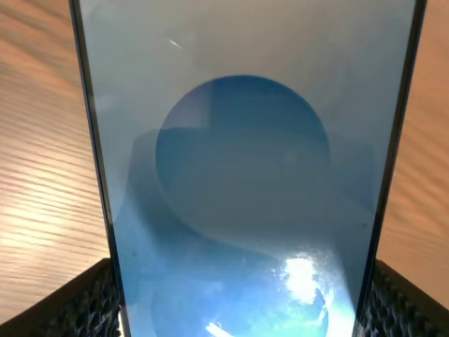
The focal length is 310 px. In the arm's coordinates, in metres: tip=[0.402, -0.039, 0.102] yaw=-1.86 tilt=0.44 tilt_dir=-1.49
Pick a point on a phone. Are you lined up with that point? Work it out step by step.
Phone: pixel (246, 92)
Spot straight below the gripper: (242, 276)
Offset right in the image ≈ -0.001 m
Offset up in the image ≈ 0.056 m
Image right, in the arm's axes = (cos(yaw), sin(yaw)) = (cos(-1.86), sin(-1.86)) = (-0.285, -0.958)
Image up, in the arm's axes = (-sin(yaw), cos(yaw)) = (0.958, -0.285)
Move = offset right · image right + offset up · image up = -0.001 · (-0.285, -0.958) + 0.056 · (0.958, -0.285) = (0.054, -0.015) m
Goal = tip + move = (0.402, -0.039) + (0.054, -0.015) = (0.456, -0.054) m
Length of the move = √(0.054² + (-0.015)²) = 0.056 m
Lined up (within 0.02 m)? 0.056 ≥ 0.02, so no
